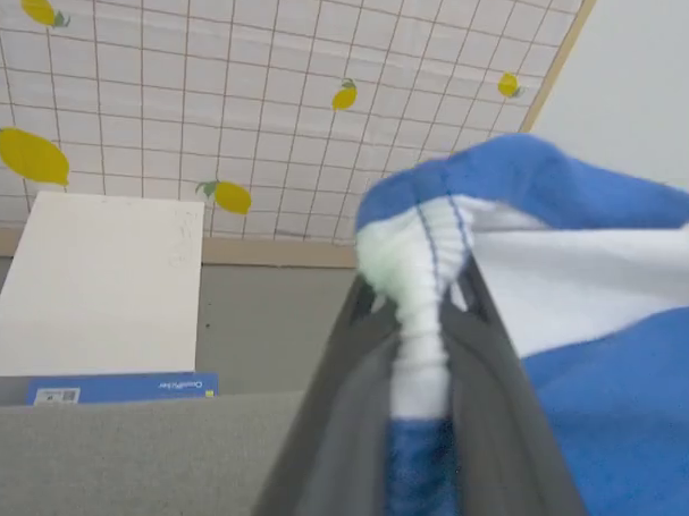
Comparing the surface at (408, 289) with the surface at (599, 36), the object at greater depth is the surface at (599, 36).
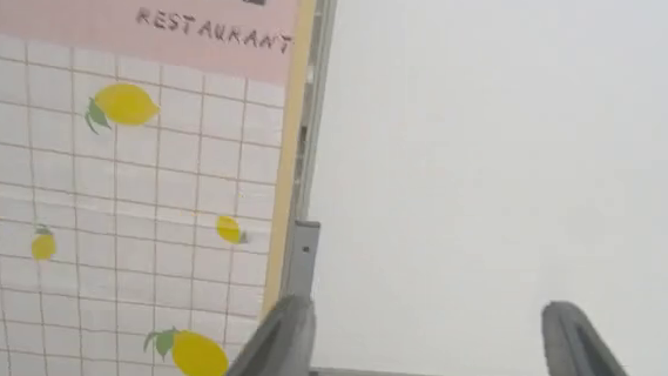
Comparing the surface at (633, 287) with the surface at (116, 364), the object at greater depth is the surface at (633, 287).
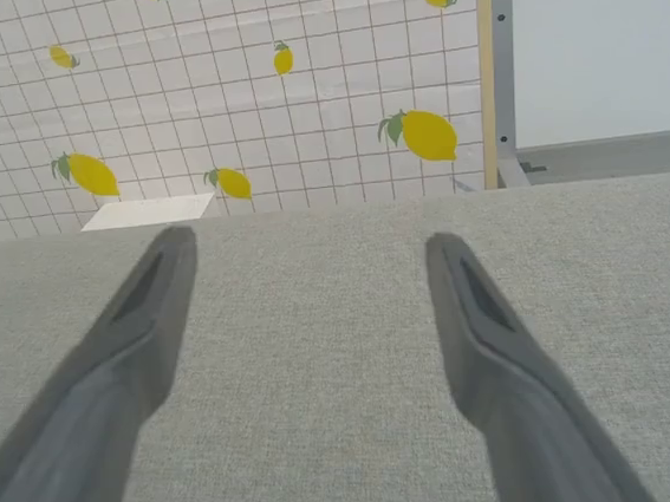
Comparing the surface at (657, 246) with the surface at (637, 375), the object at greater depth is the surface at (657, 246).
